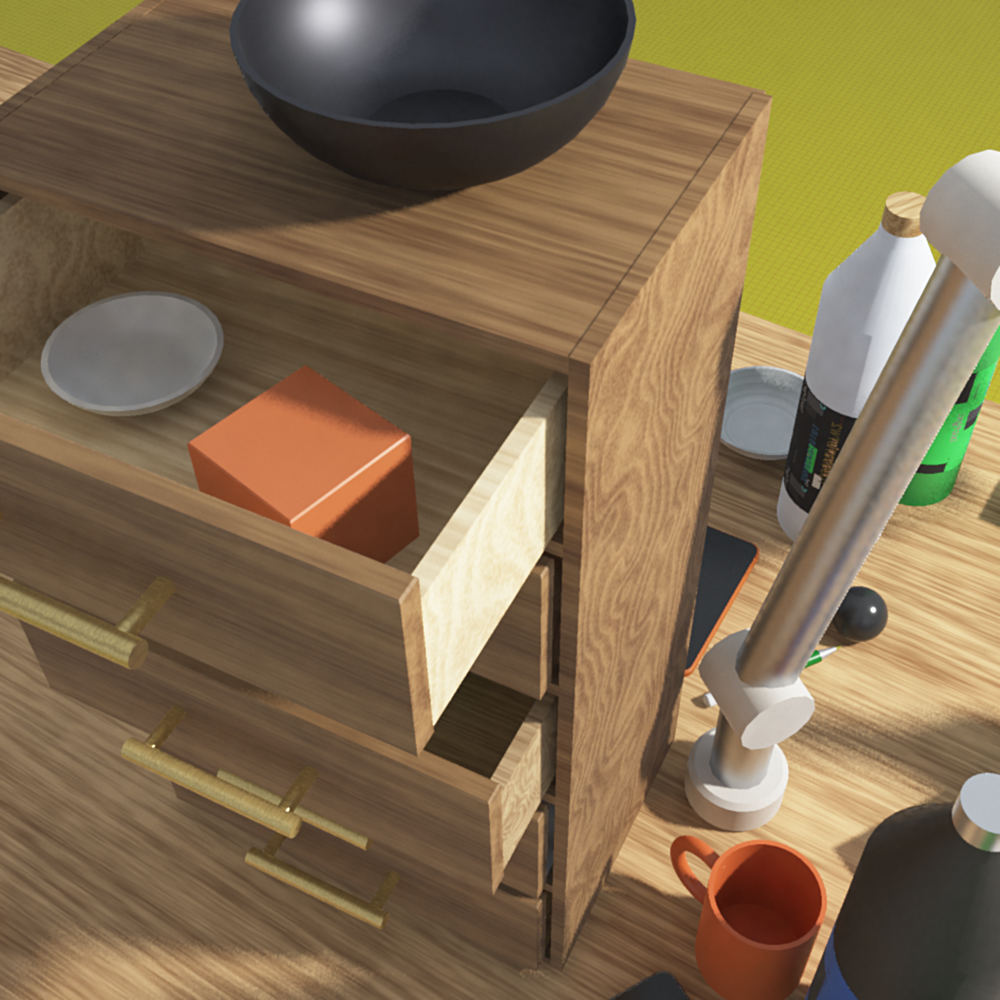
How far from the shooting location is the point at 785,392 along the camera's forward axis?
119.3 cm

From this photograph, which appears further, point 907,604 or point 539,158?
point 907,604

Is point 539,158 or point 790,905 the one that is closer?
point 539,158

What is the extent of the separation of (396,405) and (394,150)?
14.5 cm

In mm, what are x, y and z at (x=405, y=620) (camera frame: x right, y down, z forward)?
(-30, 38, 421)

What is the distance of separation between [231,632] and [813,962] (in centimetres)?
54.2

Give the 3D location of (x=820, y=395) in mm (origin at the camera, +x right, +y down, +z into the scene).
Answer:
(236, -77, 979)

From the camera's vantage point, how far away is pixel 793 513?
42.39 inches

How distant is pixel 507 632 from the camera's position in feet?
1.935

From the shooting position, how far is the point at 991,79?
9.736 ft

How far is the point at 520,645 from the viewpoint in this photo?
592mm

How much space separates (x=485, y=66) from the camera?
58.9cm

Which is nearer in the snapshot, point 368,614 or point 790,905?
point 368,614

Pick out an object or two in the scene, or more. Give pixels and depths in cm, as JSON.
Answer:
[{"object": "mug", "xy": [758, 909], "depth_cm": 87.7}, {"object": "bowl", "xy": [132, 353], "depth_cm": 62.1}]

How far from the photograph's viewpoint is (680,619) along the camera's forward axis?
82.1 cm

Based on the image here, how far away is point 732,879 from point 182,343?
0.488 metres

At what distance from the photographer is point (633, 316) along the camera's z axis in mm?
498

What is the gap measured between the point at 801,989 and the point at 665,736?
184mm
